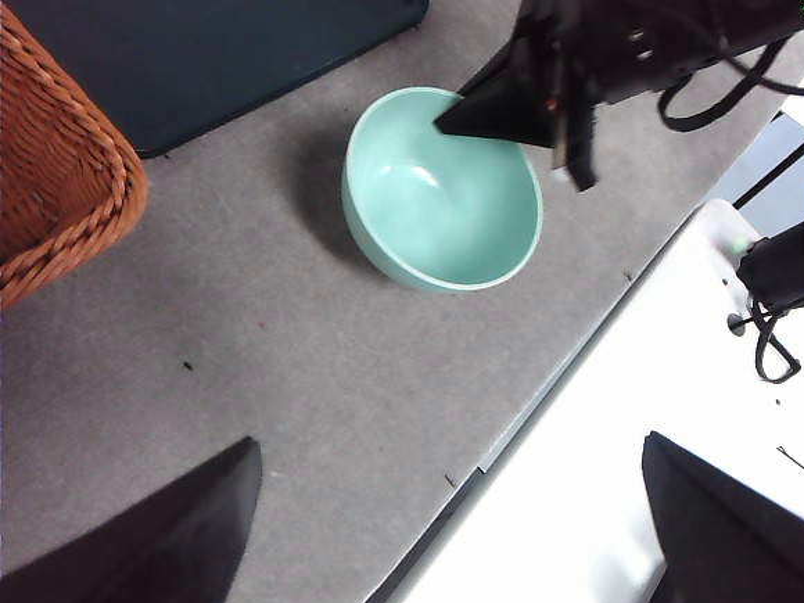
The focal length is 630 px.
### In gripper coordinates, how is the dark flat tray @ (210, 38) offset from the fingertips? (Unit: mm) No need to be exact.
left by 152 millimeters / up by 86 millimeters / forward by 318 millimeters

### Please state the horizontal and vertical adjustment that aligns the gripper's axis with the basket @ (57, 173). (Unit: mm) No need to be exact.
left by 191 millimeters / up by 22 millimeters

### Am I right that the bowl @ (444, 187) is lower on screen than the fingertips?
no

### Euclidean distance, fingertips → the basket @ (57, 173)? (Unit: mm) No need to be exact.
approx. 277 millimeters

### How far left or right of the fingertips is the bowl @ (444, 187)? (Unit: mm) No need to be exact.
left by 7 millimeters

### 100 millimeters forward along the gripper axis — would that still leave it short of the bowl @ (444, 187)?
yes

